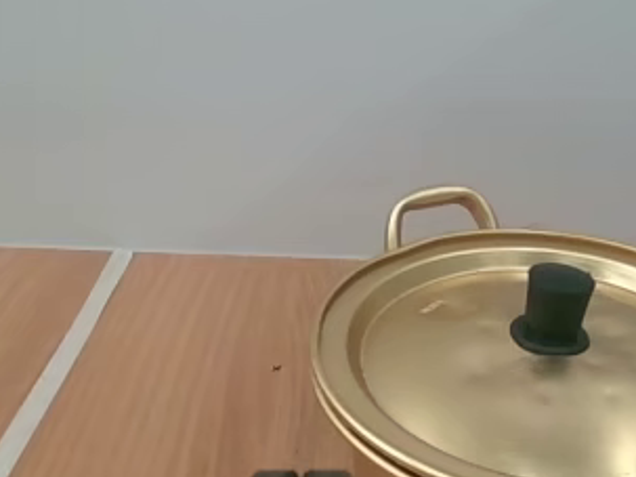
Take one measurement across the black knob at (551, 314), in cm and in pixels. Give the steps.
Physical span ≈ 3.2 cm
Edge pixels: (547, 356), (557, 264)
Span in the image = sqrt((557 - 547)^2 + (356 - 264)^2) = 93 px
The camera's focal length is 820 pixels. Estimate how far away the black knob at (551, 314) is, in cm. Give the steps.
Depth = focal length * physical span / span in the image = 820 * 3.2 / 93 = 28.2 cm
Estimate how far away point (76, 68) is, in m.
0.45
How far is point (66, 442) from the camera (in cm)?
35.1
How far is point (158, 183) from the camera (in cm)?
48.0
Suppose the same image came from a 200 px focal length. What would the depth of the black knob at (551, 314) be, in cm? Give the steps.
Depth = focal length * physical span / span in the image = 200 * 3.2 / 93 = 6.9 cm
